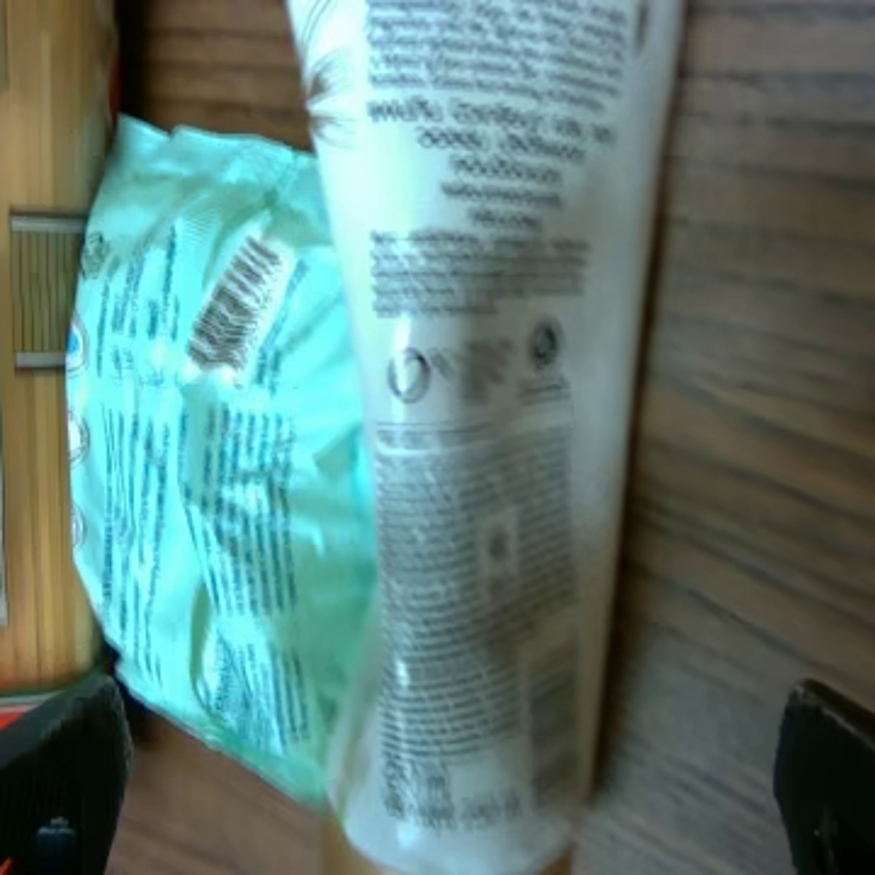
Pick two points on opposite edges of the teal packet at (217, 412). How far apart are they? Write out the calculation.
Physical size ≈ 12.6 cm
Edges: (204, 135), (234, 757)
Apparent size = √((234 − 204)² + (757 − 135)²) = 623 px
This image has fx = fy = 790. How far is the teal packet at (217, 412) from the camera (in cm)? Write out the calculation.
Distance from the camera = focal length × physical size / apparent size = 790 × 12.6 / 623 = 16.0 cm
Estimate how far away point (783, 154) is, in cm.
12.4
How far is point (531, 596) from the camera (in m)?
0.120
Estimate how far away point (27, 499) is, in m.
0.165
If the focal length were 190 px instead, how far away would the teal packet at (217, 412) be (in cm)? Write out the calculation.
Distance from the camera = focal length × physical size / apparent size = 190 × 12.6 / 623 = 3.8 cm
